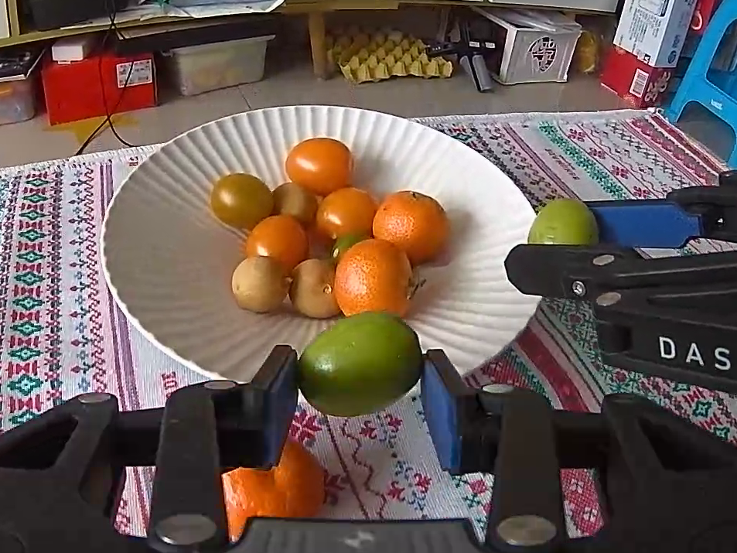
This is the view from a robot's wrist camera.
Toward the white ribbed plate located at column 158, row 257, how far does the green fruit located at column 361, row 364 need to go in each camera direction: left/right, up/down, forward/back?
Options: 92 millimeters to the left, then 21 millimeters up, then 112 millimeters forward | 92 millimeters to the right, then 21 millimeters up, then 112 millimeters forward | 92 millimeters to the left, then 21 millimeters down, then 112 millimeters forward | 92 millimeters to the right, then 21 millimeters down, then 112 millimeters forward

92 millimeters to the left, then 21 millimeters up, then 112 millimeters forward

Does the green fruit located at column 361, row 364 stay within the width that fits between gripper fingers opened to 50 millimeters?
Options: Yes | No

Yes

